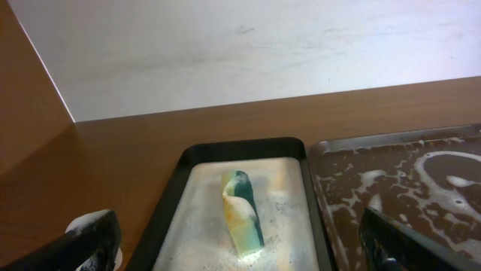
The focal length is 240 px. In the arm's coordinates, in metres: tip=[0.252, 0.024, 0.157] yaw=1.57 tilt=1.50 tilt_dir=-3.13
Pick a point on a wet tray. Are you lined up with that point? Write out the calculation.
Wet tray: at (404, 173)
Where the gripper would land if it went straight down: below the picture
Error right in the picture: about 0.202 m
Error up in the picture: about 0.193 m
Picture right, in the arm's axes = (cos(yaw), sin(yaw)) = (cos(1.57), sin(1.57)) = (0.001, 1.000)
Picture up, in the arm's axes = (-sin(yaw), cos(yaw)) = (-1.000, 0.001)
Move = error right * picture right + error up * picture up = 0.202 * (0.001, 1.000) + 0.193 * (-1.000, 0.001) = (-0.193, 0.202) m
Goal = tip + move = (0.252, 0.024) + (-0.193, 0.202) = (0.059, 0.226) m
Distance to move = sqrt((-0.193)^2 + 0.202^2) = 0.279 m
Lined up (within 0.02 m)? 0.279 >= 0.02, so no
